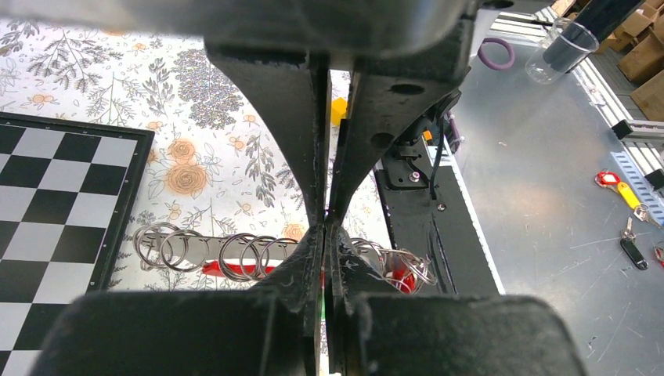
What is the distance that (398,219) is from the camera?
0.423m

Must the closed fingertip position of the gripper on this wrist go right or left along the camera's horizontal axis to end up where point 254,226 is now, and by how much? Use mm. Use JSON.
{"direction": "left", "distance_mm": 86}

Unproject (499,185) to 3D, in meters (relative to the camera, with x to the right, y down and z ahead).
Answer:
(0.245, -0.009, 0.496)

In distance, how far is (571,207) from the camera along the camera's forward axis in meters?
0.506

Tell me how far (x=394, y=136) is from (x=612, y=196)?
2.032 feet

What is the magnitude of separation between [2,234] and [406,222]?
0.408 meters

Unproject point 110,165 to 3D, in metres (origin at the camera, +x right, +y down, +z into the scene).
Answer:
(-0.237, -0.027, 0.353)

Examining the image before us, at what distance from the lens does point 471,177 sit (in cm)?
49.0

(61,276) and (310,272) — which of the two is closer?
(310,272)

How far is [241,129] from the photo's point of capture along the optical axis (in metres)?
0.441

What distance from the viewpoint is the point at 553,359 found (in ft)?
0.096

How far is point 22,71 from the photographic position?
1.335ft

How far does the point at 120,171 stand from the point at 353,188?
0.323 metres

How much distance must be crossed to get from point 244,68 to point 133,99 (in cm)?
43.5

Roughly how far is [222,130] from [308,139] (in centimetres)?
35.8

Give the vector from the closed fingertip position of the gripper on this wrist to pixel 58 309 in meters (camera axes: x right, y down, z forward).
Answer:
(-0.230, 0.080, 0.131)

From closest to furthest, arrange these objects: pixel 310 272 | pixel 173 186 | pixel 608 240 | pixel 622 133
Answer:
pixel 310 272
pixel 173 186
pixel 608 240
pixel 622 133

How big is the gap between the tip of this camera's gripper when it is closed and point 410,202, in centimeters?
30.9

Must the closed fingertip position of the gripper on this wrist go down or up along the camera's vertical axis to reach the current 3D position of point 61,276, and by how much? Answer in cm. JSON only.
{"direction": "down", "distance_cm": 5.6}

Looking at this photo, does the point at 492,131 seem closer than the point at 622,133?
Yes

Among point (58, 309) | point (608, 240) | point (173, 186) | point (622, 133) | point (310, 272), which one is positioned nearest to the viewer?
point (310, 272)

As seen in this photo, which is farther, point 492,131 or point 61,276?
point 492,131

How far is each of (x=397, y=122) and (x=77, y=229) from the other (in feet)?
1.134

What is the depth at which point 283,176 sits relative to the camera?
16.53 inches

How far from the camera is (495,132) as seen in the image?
0.554 metres

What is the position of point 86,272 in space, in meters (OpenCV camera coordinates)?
(-0.222, 0.072, 0.299)

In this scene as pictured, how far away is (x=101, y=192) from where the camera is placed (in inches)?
13.28
